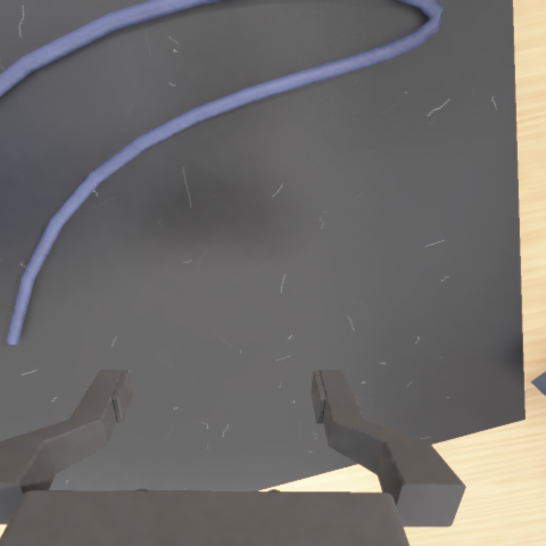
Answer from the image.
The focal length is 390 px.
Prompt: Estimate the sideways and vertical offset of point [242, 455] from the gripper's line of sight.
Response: Right: 8 millimetres; down: 147 millimetres

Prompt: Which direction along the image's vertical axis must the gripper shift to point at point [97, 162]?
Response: Up

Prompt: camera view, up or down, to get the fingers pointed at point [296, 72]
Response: Up

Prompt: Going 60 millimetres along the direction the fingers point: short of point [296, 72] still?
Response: Yes

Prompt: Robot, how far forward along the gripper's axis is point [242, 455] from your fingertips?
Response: Around 85 millimetres

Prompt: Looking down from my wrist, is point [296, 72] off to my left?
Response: No

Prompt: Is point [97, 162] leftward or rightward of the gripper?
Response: Left

